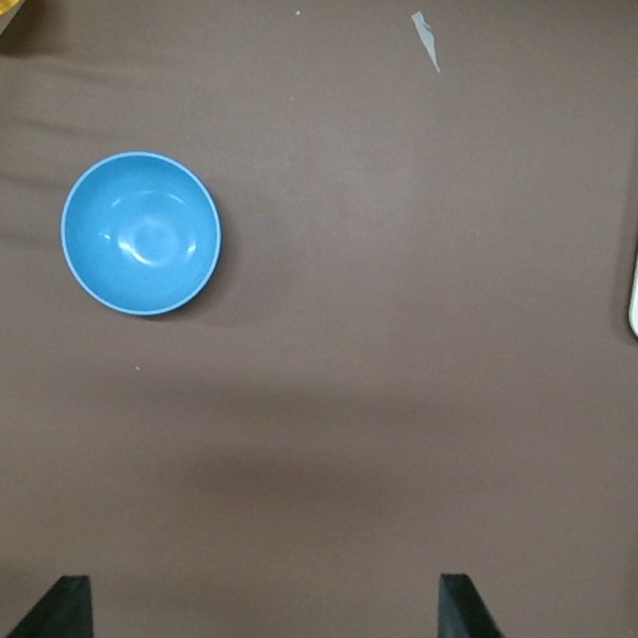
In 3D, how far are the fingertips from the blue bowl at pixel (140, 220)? 43.2 cm
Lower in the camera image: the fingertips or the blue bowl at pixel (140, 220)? the fingertips
